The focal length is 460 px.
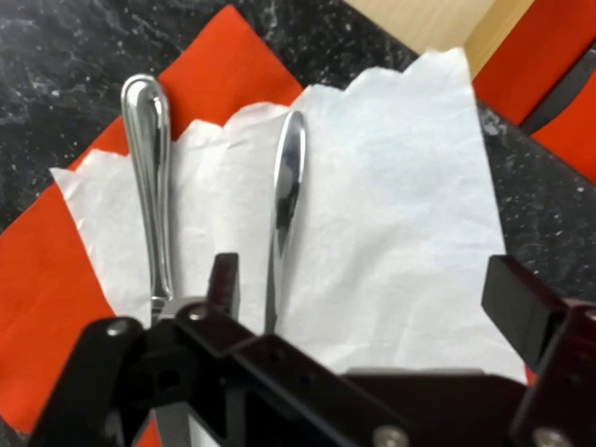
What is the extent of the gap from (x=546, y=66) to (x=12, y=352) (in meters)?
0.38

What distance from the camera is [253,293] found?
0.746ft

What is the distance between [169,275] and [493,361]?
0.17 metres

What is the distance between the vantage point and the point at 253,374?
0.09 meters

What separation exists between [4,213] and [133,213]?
6.9 cm

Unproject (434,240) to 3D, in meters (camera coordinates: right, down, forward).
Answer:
(0.064, 0.008, 0.217)

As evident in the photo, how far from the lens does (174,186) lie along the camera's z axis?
21.4 cm

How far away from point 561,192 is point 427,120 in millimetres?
70

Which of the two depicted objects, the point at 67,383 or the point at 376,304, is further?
the point at 376,304

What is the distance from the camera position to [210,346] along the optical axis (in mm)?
100

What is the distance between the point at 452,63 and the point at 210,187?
11.9cm

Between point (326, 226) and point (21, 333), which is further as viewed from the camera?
point (21, 333)

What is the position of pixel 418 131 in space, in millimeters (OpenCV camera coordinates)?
(52, -40, 202)

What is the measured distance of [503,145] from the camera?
20.5cm

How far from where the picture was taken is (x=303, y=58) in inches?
7.77

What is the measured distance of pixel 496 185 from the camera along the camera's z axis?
210 millimetres

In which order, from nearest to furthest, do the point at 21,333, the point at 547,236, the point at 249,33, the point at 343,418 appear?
the point at 343,418, the point at 249,33, the point at 547,236, the point at 21,333

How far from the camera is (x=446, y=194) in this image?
21.0cm

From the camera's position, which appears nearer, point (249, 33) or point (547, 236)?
point (249, 33)

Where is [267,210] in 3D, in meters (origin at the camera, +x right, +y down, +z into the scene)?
(-0.015, -0.006, 0.215)

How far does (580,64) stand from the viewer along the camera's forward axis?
0.32m

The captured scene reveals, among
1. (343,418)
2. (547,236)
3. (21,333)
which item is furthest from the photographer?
(21,333)

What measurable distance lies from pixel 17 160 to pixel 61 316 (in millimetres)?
84
